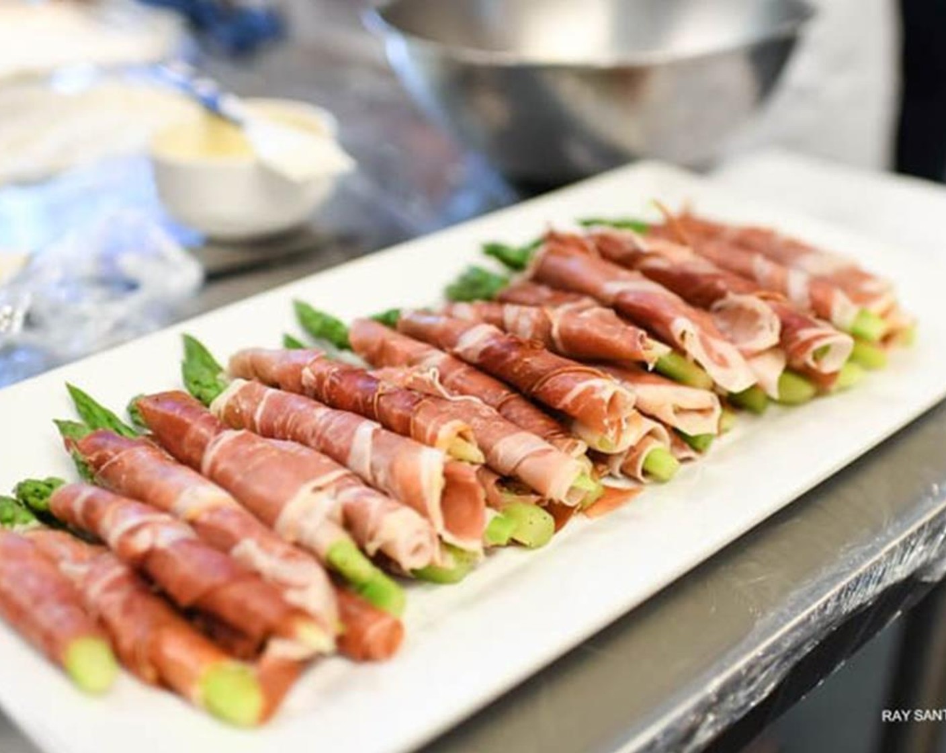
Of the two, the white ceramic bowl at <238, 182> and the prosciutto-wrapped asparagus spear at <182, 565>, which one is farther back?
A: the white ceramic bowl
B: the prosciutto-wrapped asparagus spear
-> A
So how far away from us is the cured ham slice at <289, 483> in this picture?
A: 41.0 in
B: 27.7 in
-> B
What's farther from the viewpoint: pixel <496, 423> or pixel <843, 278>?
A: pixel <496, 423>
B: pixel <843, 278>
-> B
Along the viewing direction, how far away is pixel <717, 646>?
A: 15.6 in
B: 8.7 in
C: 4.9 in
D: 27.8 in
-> D
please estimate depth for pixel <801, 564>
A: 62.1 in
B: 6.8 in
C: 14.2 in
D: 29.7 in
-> D
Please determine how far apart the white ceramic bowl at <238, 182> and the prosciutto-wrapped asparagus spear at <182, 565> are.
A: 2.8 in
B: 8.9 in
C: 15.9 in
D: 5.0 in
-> C
